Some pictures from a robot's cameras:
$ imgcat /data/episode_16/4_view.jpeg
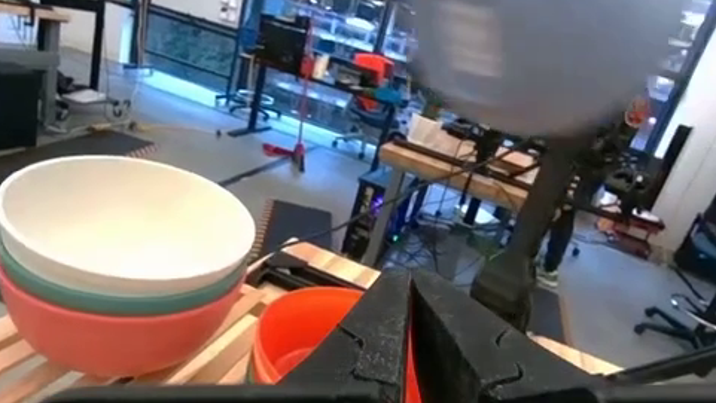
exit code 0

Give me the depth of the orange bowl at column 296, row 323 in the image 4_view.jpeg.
approximately 30 centimeters
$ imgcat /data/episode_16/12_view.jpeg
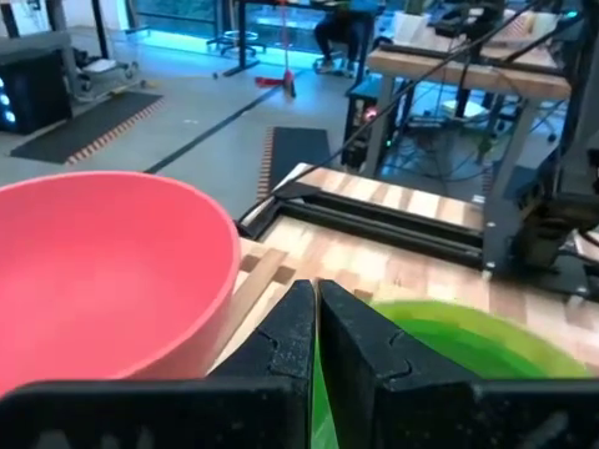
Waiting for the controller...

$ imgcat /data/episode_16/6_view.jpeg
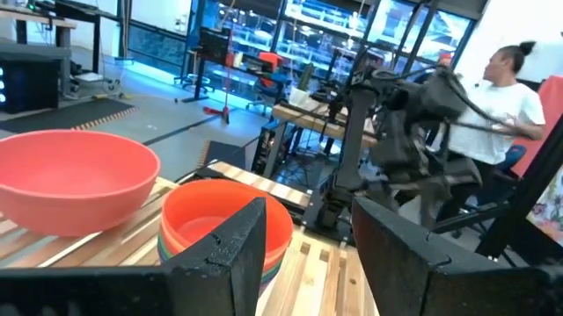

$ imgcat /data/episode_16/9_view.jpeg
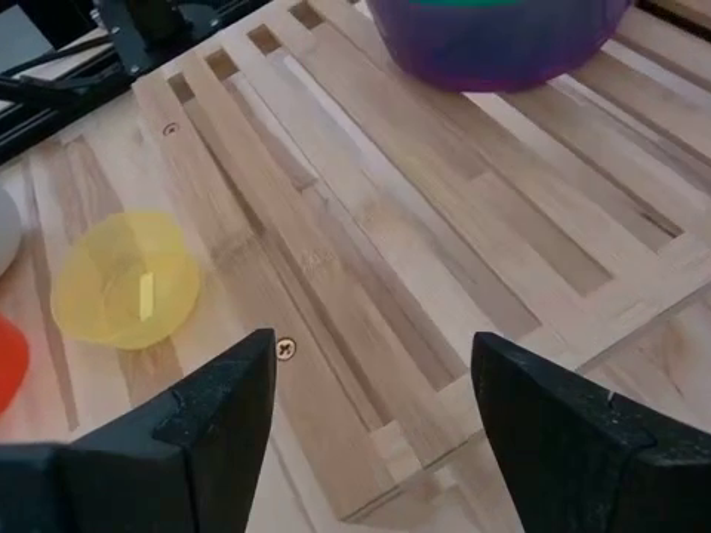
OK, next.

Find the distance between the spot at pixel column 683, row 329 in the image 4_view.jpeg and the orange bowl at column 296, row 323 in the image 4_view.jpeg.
approximately 376 centimeters
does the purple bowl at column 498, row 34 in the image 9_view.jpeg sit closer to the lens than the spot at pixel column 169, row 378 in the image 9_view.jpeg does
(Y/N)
Y
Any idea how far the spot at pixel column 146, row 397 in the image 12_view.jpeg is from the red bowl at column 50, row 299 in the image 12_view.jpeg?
approximately 22 centimeters
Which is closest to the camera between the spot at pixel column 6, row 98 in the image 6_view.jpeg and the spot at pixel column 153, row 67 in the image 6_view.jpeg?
the spot at pixel column 6, row 98 in the image 6_view.jpeg
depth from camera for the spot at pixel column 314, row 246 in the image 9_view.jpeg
approximately 19 centimeters
